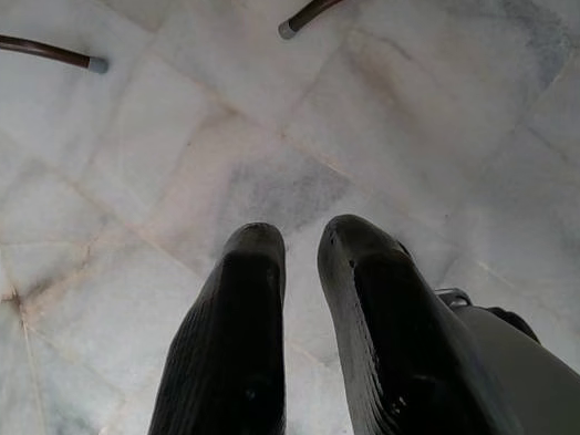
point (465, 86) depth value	0.67 m.
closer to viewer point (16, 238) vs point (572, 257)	Point (572, 257).
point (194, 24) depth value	0.75 m.
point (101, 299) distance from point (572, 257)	0.71 m.
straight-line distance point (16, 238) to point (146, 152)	0.29 m.
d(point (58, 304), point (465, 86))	0.74 m.
